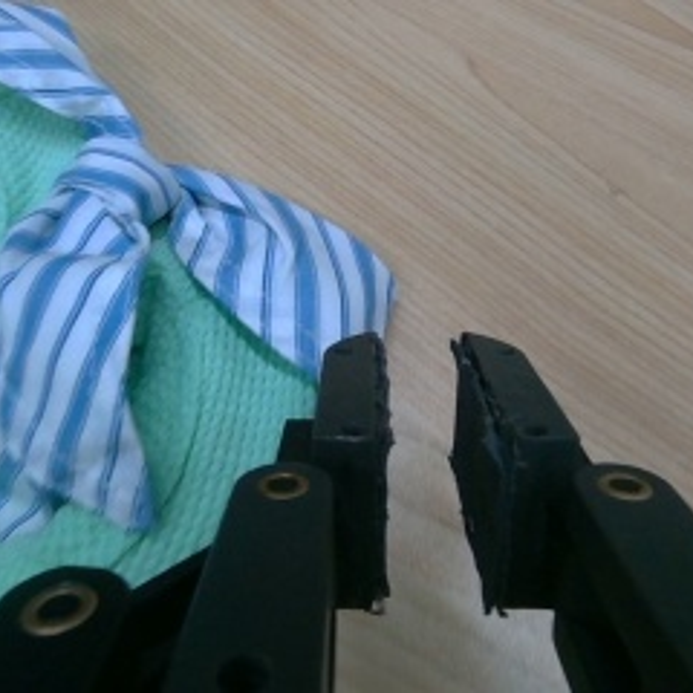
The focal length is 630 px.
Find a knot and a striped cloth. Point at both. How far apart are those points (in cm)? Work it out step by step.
Knot: at (116, 171), depth ~ 12.1 cm
Striped cloth: at (33, 417), depth ~ 11.0 cm
Offset across the image ~ 4.8 cm
Depth offset = 12.1 - 11.0 = 1.1 cm
Total distance = sqrt(offset across the image**2 + depth offset**2) = sqrt(4.8**2 + 1.1**2) = 4.9 cm
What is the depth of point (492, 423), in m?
0.080
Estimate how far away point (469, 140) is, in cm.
16.8
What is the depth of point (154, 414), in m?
0.128
